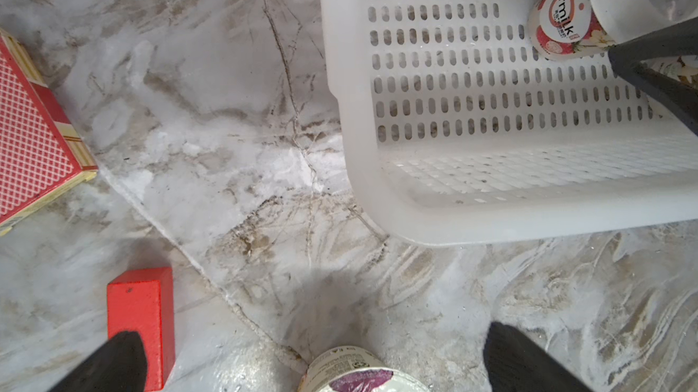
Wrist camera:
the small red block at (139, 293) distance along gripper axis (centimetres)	8
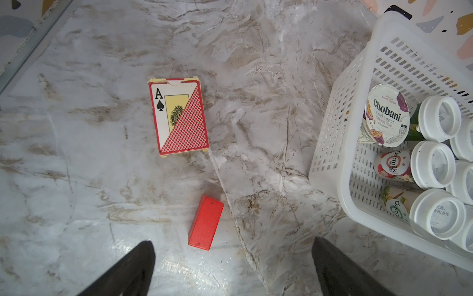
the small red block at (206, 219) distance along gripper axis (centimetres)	9
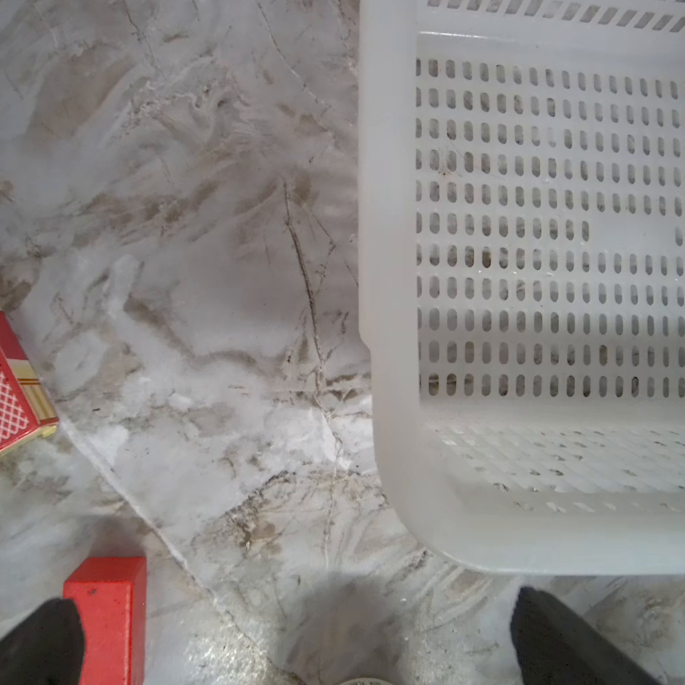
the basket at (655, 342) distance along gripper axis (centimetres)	16
